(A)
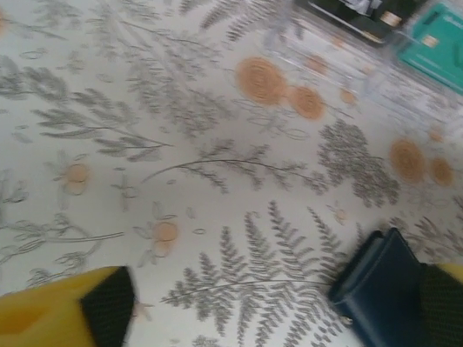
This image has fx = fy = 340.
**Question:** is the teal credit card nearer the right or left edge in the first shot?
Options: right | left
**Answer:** right

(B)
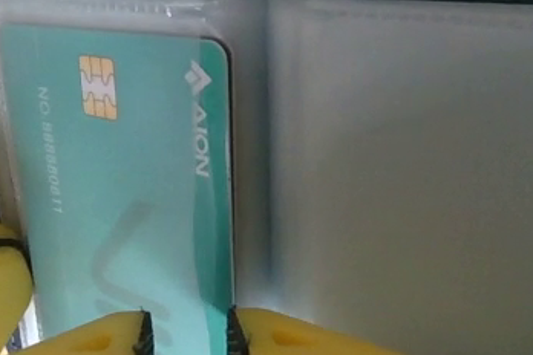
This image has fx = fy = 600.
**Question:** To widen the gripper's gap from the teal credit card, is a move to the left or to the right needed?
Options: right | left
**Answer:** right

